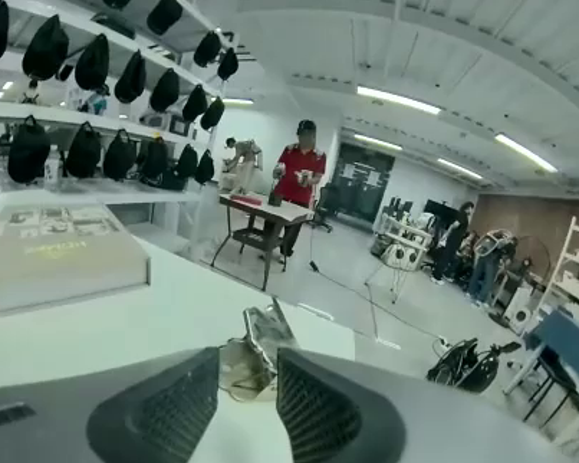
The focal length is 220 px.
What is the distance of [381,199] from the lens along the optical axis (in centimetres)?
496.7

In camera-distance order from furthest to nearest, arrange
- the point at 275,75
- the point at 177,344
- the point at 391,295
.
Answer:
1. the point at 275,75
2. the point at 391,295
3. the point at 177,344

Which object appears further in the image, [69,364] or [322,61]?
[322,61]

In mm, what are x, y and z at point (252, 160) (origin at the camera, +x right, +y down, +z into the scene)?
(-728, -1460, 4267)

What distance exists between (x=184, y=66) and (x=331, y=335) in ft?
7.604

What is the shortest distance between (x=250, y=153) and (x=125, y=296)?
4.394 m

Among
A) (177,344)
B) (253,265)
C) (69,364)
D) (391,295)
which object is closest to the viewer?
(69,364)

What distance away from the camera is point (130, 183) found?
4.123ft

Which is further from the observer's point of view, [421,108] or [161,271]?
[421,108]

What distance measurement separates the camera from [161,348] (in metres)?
0.139

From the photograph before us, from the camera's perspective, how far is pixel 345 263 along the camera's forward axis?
3.123 meters

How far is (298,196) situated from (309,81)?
2.793m

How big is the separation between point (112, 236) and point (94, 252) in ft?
0.145

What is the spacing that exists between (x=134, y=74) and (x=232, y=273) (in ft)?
5.310

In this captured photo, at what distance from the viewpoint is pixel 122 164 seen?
0.837 metres

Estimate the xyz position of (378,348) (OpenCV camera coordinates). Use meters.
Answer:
(0.674, 0.835, 1.454)

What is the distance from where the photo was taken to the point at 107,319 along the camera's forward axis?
0.447 feet

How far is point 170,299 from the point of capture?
0.639 ft

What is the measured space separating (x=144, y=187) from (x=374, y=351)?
1.998 meters

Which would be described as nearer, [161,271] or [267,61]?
[161,271]

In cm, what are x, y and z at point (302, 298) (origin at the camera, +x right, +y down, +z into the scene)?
(12.2, 57.9, 185.5)

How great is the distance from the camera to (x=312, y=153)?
2.134m

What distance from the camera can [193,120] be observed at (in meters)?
1.296
